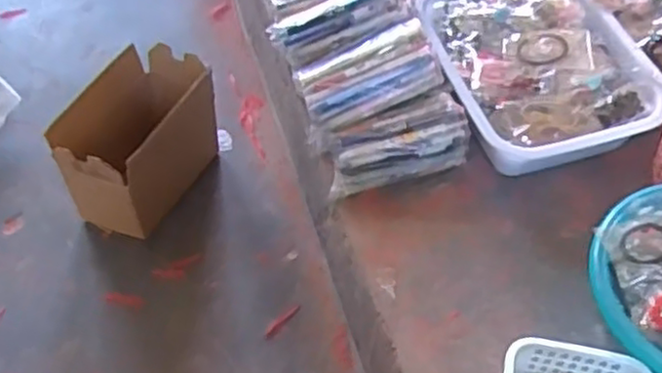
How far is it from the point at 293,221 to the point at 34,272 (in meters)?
0.37

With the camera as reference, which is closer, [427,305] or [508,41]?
[427,305]

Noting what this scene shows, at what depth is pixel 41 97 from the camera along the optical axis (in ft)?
3.46

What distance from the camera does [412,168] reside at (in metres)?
0.79

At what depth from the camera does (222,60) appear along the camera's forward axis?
1.17 meters

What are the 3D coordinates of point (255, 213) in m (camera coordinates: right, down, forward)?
(-0.112, 0.041, 0.997)

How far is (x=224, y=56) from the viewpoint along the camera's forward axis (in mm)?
1176

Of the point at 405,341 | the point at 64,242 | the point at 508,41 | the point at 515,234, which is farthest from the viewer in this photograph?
the point at 64,242

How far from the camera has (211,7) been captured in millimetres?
1243

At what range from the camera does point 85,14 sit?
4.032 ft

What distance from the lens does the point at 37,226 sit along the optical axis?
3.151 feet

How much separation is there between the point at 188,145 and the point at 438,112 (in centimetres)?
34.6

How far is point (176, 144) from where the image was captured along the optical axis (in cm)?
90.8

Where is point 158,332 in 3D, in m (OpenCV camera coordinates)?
(-0.228, 0.192, 0.871)

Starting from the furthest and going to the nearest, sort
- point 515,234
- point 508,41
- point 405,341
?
point 508,41 → point 515,234 → point 405,341

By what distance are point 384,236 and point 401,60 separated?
7.66 inches

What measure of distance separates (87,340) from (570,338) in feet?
1.93

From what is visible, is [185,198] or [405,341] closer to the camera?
[405,341]

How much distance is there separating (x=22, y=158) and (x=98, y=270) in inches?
9.44

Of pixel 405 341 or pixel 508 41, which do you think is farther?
pixel 508 41

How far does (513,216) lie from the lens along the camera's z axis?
78.5 cm

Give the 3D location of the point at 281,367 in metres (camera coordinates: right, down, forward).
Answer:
(-0.065, 0.232, 0.854)

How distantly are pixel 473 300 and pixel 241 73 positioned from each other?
61.1 centimetres
